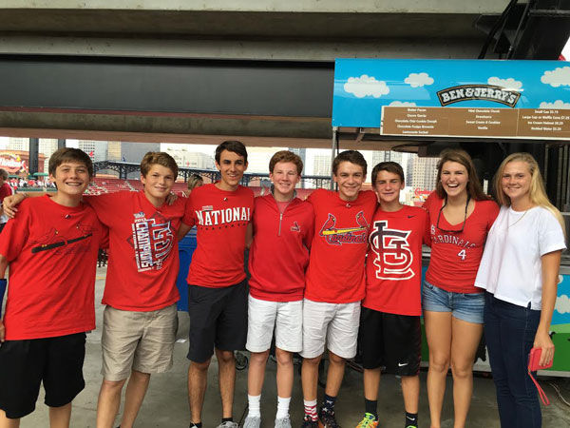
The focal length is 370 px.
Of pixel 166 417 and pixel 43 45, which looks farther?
pixel 43 45

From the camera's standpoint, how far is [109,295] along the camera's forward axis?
7.25ft

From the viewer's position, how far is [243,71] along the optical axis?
543 centimetres

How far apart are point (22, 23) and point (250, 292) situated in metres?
5.38

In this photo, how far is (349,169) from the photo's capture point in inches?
94.6

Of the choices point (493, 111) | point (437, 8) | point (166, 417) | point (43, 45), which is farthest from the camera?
point (43, 45)

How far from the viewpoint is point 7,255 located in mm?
1857

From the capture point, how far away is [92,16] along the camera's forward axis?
15.9ft

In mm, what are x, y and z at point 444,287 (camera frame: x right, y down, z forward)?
(973, 450, 2275)

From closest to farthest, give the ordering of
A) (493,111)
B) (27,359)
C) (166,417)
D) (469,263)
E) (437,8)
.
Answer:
1. (27,359)
2. (469,263)
3. (166,417)
4. (493,111)
5. (437,8)

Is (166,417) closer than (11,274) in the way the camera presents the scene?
No

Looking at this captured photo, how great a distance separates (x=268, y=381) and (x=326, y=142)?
22.7 ft

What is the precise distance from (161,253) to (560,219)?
2.25 m

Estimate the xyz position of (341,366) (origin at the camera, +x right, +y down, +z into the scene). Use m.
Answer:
(0.39, 1.04, 2.54)

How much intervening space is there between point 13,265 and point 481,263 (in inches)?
101

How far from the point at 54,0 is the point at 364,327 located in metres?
5.33

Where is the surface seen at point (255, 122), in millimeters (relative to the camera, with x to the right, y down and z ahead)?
(-673, -2063, 8375)

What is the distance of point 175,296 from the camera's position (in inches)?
92.4

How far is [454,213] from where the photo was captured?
233cm

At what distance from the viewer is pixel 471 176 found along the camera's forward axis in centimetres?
229

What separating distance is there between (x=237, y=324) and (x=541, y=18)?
13.8 ft

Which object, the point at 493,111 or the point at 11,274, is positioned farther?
the point at 493,111

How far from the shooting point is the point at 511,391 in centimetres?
209
